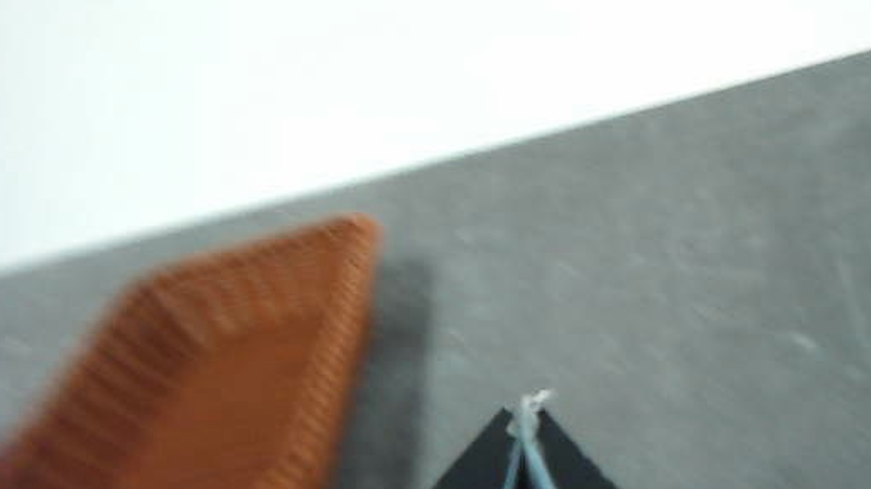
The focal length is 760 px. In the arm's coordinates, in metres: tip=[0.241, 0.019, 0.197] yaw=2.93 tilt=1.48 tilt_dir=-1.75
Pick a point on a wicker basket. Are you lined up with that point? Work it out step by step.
Wicker basket: at (178, 447)
Where the gripper would land, going straight down: below the image
Offset right in the image ≈ -0.265 m
Offset up in the image ≈ 0.260 m
Image right, in the arm's axes = (cos(yaw), sin(yaw)) = (cos(2.93), sin(2.93)) = (-0.978, 0.210)
Image up, in the arm's axes = (-sin(yaw), cos(yaw)) = (-0.210, -0.978)
Move = offset right × image right + offset up × image up = -0.265 × (-0.978, 0.210) + 0.260 × (-0.210, -0.978) = (0.205, -0.310) m
New position = tip + move = (0.241, 0.019) + (0.205, -0.310) = (0.446, -0.291) m
Length of the move = √(0.205² + (-0.310)²) = 0.372 m
Lined up (within 0.02 m)? 0.372 ≥ 0.02, so no
